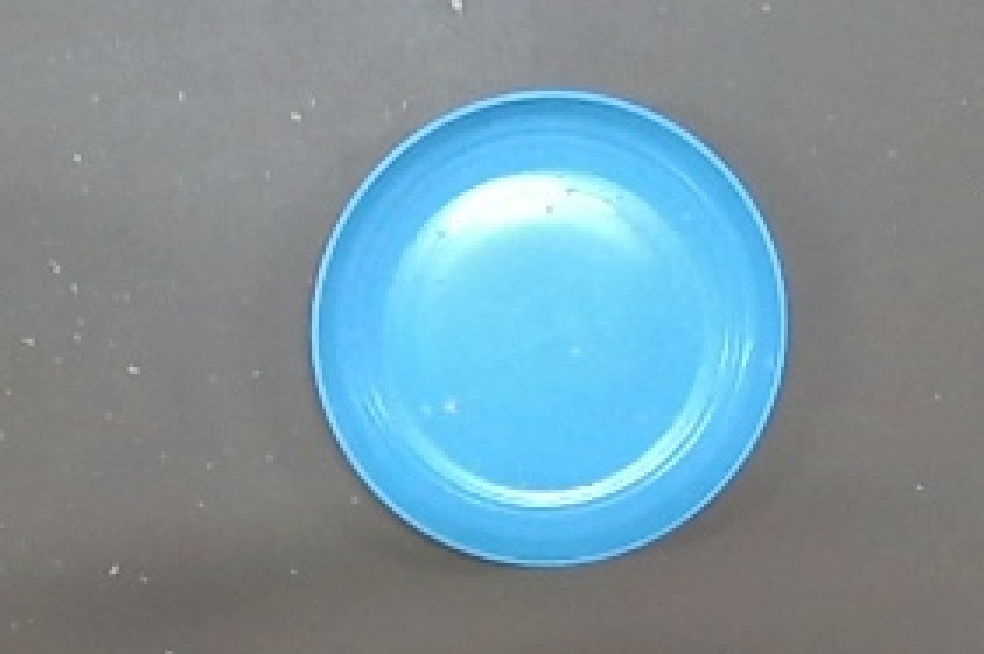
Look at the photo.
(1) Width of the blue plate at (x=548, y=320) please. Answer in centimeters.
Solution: 19.9 centimeters
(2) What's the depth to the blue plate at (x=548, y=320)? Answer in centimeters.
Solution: 58.4 centimeters
